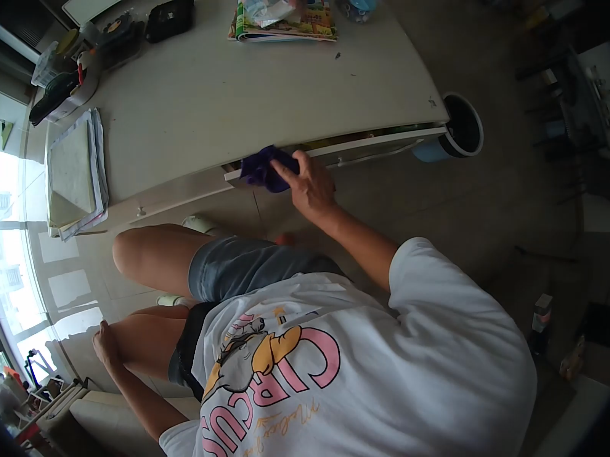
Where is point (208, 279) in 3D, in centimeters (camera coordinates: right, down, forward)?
(-16.0, 8.6, 36.3)

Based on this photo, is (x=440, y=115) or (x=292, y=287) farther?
(x=440, y=115)

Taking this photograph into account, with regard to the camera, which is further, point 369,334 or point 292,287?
point 292,287

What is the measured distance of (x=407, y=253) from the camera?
0.315 m

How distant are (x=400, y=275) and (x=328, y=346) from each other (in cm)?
17.4

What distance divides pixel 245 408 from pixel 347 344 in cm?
12.4

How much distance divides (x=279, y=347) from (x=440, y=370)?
0.145 m

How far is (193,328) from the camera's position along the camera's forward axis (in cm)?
34.6

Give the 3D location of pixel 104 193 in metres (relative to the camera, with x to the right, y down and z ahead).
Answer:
(-0.442, -0.074, 0.375)

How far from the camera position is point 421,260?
28.6 centimetres

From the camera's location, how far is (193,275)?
370 millimetres

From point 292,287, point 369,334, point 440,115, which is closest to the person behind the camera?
point 369,334

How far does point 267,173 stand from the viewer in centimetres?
43.7

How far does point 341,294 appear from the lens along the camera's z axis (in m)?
0.346

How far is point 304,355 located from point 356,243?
9.56 inches

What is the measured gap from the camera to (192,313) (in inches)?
14.57

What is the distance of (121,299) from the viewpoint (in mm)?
755

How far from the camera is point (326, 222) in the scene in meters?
0.417

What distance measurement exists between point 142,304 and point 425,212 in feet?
4.185

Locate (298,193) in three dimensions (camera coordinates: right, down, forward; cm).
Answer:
(-1.1, -6.3, 41.9)

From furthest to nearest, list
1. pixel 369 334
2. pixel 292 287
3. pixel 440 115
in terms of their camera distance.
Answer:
pixel 440 115, pixel 292 287, pixel 369 334

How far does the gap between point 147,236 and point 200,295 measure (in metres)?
0.158
